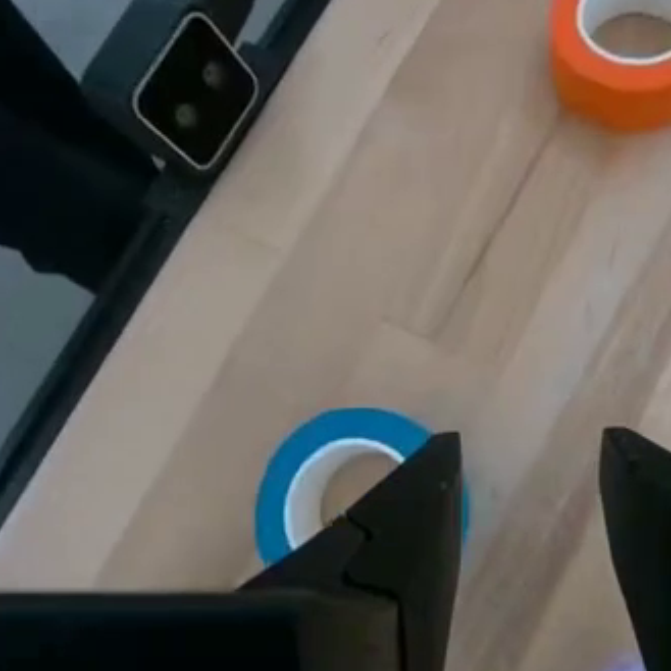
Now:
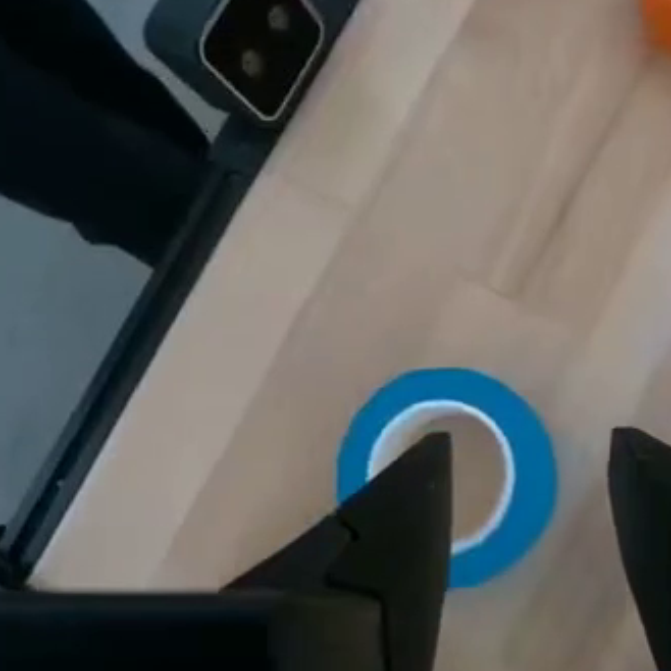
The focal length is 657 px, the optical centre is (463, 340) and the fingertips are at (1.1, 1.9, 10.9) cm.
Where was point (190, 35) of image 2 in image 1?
[126, 89]
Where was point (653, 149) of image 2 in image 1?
[561, 205]
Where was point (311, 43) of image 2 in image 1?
[245, 97]
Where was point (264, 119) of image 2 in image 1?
[197, 168]
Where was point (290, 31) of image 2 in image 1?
[224, 86]
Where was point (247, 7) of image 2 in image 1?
[182, 63]
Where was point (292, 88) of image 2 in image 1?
[226, 139]
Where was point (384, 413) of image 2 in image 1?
[302, 450]
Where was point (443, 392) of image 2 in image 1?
[359, 431]
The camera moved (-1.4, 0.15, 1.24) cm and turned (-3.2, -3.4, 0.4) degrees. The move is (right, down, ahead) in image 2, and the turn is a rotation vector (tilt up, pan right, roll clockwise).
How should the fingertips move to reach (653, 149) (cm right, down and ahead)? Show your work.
Match in image 1: (561, 205)
Lens distortion: small
With the camera's turn undone = (561, 205) rotated by (3.2, 3.4, -0.4) degrees = (602, 164)
Parallax in x = 602 - 653 = -51 px
Pixels from centre = 602 - 463 = 139 px
Depth = (focal length * move right - pixels from centre * move ahead) / parallax = (657 * (-1.4) - 139 * 1.24) / (-51) = (-919.8 - 172.36) / (-51) = -1092.16 / (-51) = 21.4 cm
Right of the camera = (x - centre x) * depth / focal length = (653 - 463) * 21.4 / 657 = 6.2 cm
Down from the camera = (y - centre y) * depth / focal length = (149 - 340) * 21.4 / 657 = -6.2 cm
Offset = (right, down, depth) - fingertips = (6.2, -6.2, 21.4) - (1.1, 1.9, 10.9) = (5.1, -8.1, 10.5) cm
Is that point where the fingertips would close? no
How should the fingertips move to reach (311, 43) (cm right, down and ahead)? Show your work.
Match in image 1: (245, 97)
Lens distortion: small
With the camera's turn undone = (245, 97) rotated by (3.2, 3.4, -0.4) degrees = (281, 61)
Parallax in x = 281 - 311 = -30 px
Pixels from centre = 281 - 463 = -182 px
Depth = (focal length * move right - pixels from centre * move ahead) / parallax = (657 * (-1.4) - (-182) * 1.24) / (-30) = (-919.8 - (-225.68)) / (-30) = -694.12 / (-30) = 23.1 cm
Right of the camera = (x - centre x) * depth / focal length = (311 - 463) * 23.1 / 657 = -5.3 cm
Down from the camera = (y - centre y) * depth / focal length = (43 - 340) * 23.1 / 657 = -10.4 cm
Offset = (right, down, depth) - fingertips = (-5.3, -10.4, 23.1) - (1.1, 1.9, 10.9) = (-6.4, -12.3, 12.2) cm
Is that point where the fingertips would close? no
